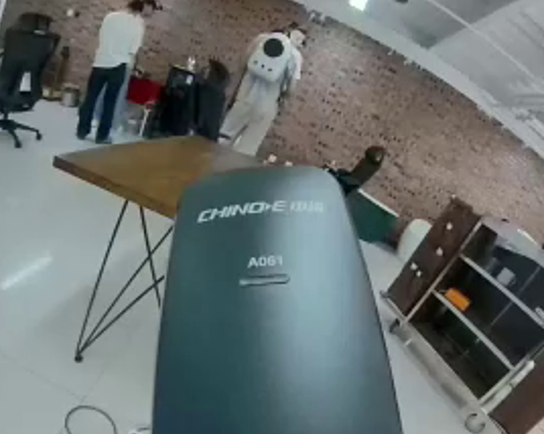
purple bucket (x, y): not in view
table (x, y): (157,171)
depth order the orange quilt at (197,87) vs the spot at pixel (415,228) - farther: not in this picture
